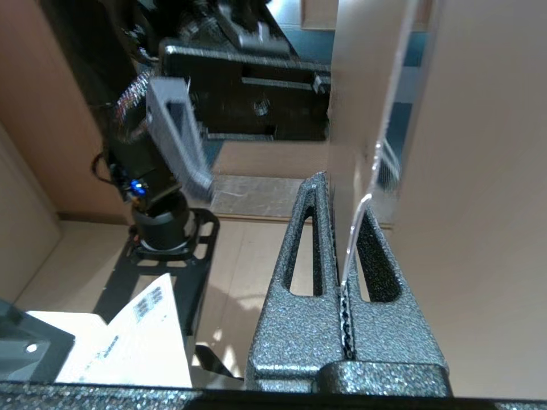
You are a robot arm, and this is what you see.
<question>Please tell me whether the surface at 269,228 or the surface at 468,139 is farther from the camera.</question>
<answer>The surface at 269,228.</answer>
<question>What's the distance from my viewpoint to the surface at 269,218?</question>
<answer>4.5 ft.</answer>
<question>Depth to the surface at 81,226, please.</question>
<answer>4.8 ft.</answer>
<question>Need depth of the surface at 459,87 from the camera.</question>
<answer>2.1 ft.</answer>
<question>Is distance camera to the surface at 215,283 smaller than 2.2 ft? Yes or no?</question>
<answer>No.</answer>
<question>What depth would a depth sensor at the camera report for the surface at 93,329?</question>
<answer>0.9 ft.</answer>
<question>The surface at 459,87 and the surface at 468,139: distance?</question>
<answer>0.4 ft.</answer>
